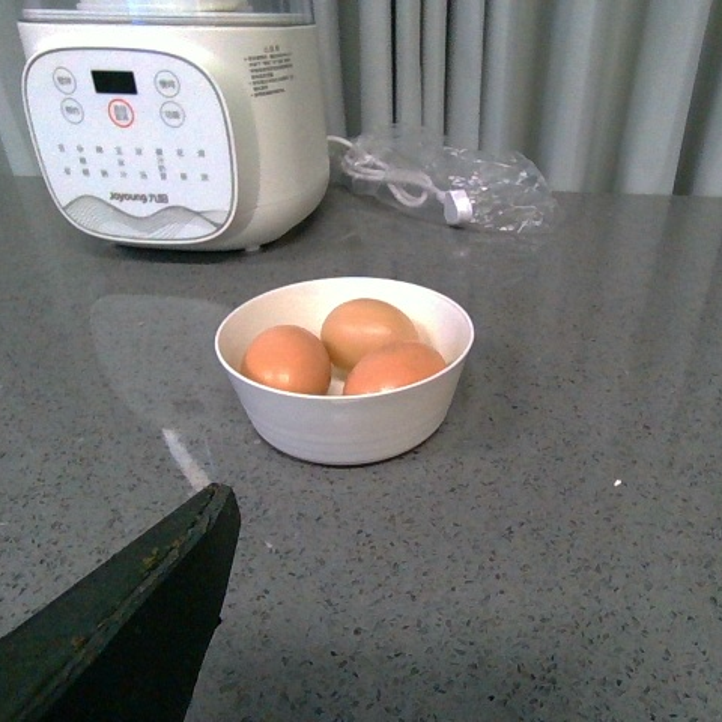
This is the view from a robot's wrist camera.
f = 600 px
<question>What lateral correction lines the TCP up with the white bowl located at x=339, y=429?</question>
<answer>Estimate: 0.042 meters to the left.</answer>
